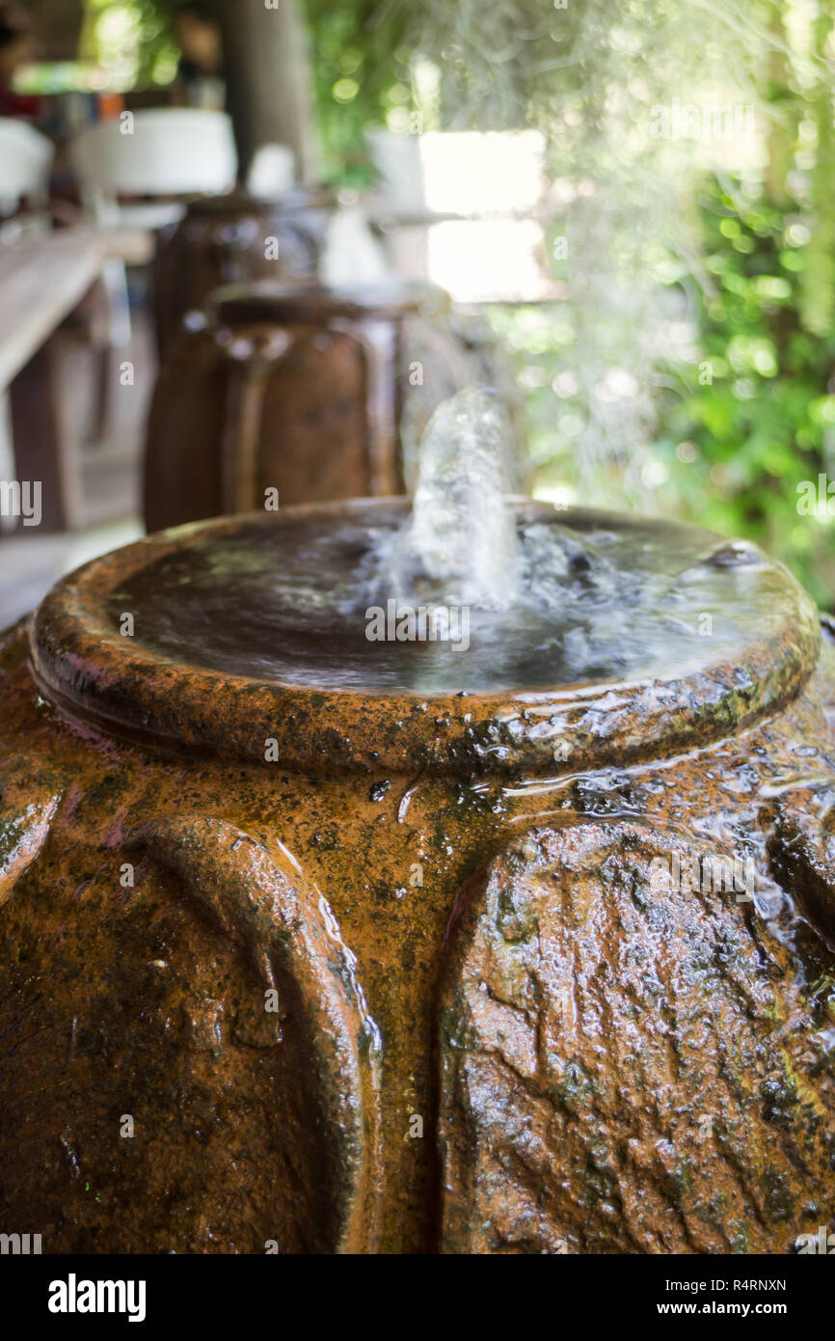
The second stone urn located at <298, 398> appears at a camera distance of 274 cm.
The point at <384, 980> appears at a camera distance of 150 cm.
The point at <634, 203> appears at a camera distance of 312 cm.
The point at <628, 869> appears at a camera distance of 152 cm.
